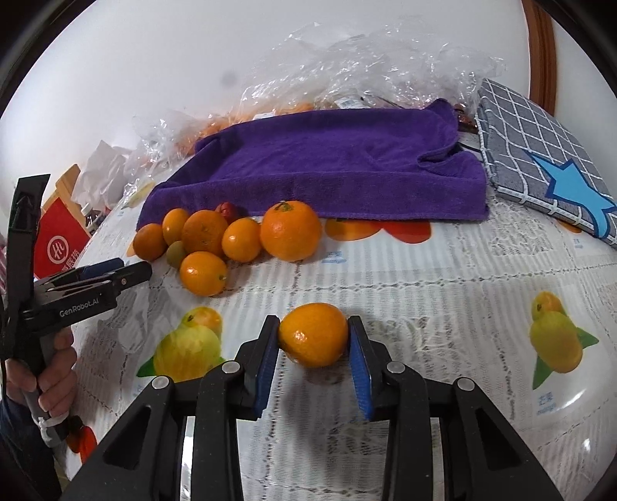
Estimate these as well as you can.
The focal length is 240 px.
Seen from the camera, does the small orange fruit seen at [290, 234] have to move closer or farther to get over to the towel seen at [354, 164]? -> Farther.
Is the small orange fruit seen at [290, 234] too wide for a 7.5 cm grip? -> Nope.
